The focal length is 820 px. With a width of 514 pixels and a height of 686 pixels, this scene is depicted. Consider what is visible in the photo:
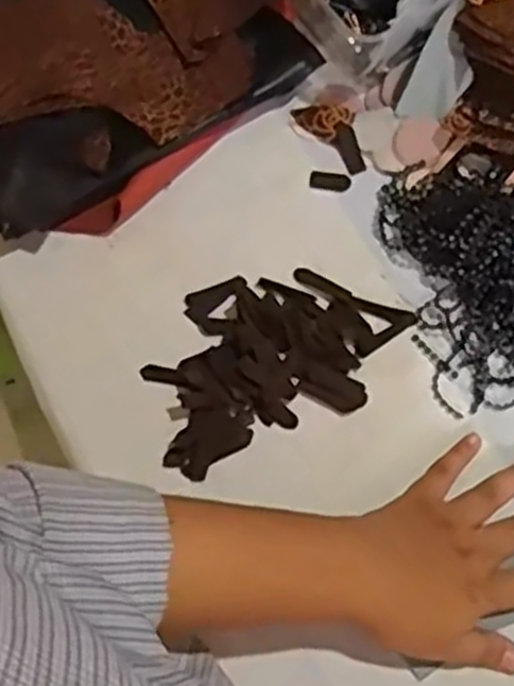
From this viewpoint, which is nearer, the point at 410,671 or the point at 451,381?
the point at 410,671

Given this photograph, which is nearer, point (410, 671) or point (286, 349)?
point (410, 671)

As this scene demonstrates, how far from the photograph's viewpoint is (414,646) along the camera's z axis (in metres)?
0.43

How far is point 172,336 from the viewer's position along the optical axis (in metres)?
0.52

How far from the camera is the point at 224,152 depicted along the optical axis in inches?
22.26

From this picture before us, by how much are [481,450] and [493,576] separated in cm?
7.5

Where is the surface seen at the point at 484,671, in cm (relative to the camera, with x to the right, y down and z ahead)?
(12.2, 17.5, 44.6)

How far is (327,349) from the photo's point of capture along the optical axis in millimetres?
506

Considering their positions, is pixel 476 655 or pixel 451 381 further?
pixel 451 381

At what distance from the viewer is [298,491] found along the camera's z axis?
0.48 meters

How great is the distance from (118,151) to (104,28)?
0.11m

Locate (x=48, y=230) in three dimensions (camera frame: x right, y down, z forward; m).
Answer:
(-0.137, -0.074, 0.542)

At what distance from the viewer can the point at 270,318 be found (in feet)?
1.68

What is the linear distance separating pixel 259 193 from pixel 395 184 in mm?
92

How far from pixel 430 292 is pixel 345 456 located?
0.392ft

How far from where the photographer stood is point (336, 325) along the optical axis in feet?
1.68

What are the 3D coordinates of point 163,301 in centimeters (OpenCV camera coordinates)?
(-6.0, -2.7, 52.8)

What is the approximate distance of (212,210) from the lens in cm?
54.9

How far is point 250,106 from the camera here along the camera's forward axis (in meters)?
0.55

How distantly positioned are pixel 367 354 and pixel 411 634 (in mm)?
163

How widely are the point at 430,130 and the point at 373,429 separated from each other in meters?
0.20
